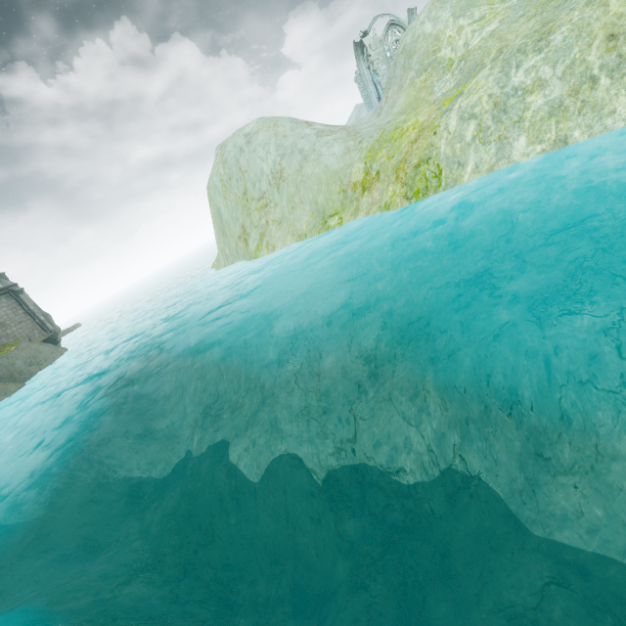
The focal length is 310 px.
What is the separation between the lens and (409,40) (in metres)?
17.7

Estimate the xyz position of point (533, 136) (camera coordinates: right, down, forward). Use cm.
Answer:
(711, -569, 1009)

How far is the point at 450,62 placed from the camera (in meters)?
14.6

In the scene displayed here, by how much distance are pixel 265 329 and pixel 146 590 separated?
11.2m

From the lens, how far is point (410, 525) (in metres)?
10.3

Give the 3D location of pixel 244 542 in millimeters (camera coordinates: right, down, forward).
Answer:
(-2840, 9446, 12891)

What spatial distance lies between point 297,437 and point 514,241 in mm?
10438

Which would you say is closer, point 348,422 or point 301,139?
point 348,422

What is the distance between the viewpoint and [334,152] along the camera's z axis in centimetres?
1758

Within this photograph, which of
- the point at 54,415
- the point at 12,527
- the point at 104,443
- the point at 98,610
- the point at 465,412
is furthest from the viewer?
the point at 54,415

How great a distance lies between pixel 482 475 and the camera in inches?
343

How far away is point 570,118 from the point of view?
9.40 m

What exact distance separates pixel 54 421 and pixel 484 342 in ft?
84.9

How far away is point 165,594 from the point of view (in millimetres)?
11148

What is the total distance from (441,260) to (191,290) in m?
40.2

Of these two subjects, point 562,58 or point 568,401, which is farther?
point 562,58

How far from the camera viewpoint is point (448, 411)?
9305 mm

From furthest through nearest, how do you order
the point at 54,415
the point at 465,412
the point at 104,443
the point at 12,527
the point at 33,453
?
the point at 54,415 > the point at 104,443 > the point at 33,453 > the point at 12,527 > the point at 465,412

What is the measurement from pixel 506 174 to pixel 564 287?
504 cm

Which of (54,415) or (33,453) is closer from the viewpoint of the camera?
(33,453)

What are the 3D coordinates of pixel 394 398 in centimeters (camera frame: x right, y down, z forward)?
(287, 301, 1099)

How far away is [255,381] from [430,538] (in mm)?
9867

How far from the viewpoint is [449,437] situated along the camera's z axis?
31.0 feet
